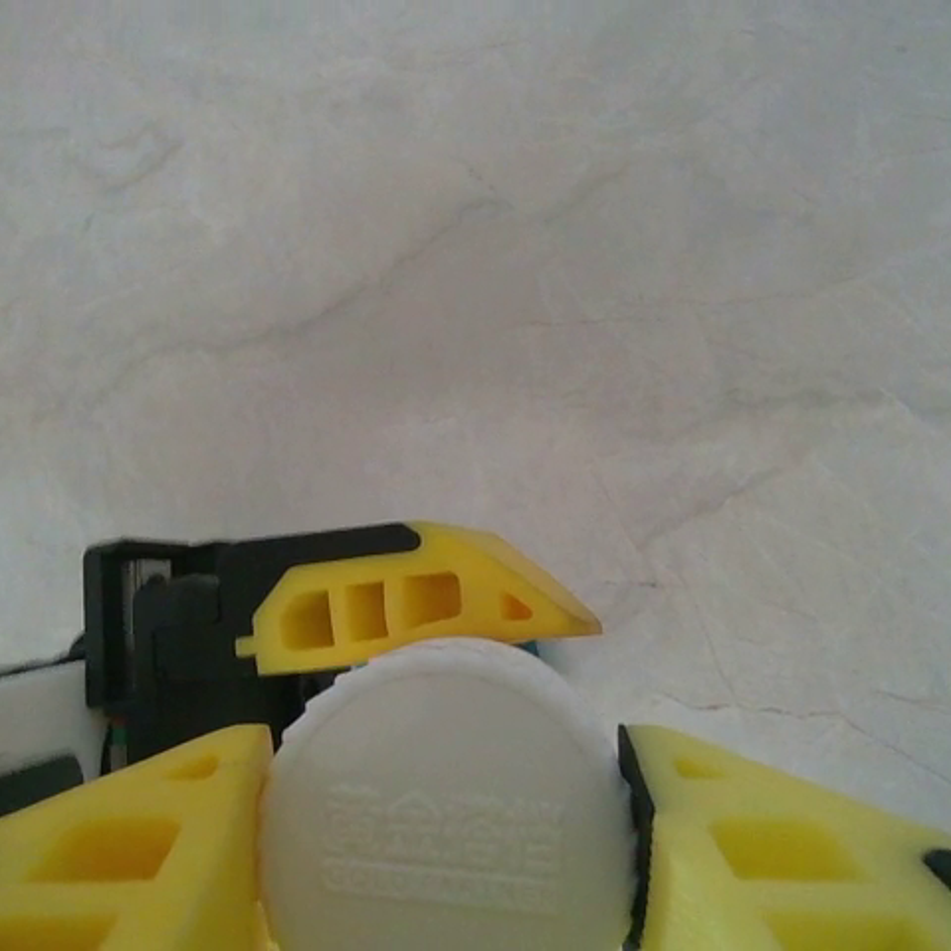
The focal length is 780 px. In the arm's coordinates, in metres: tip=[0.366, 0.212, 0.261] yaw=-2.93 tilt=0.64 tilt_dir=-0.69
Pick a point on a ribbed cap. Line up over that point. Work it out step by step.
Ribbed cap: pixel (446, 791)
Where the gripper would land: (443, 771)
Gap right in the picture: about 0.007 m
Gap up in the picture: about 0.004 m
Picture right, in the arm's axes = (cos(yaw), sin(yaw)) = (cos(-2.93), sin(-2.93)) = (-0.978, -0.210)
Picture up, in the arm's axes = (-sin(yaw), cos(yaw)) = (0.210, -0.978)
Move = gap right * picture right + gap up * picture up = 0.007 * (-0.978, -0.210) + 0.004 * (0.210, -0.978) = (-0.006, -0.005) m
New position = tip + move = (0.366, 0.212) + (-0.006, -0.005) = (0.360, 0.207) m
Distance to move = sqrt((-0.006)^2 + (-0.005)^2) = 0.008 m
Lined up already (within 0.02 m)? 0.008 < 0.02, so yes
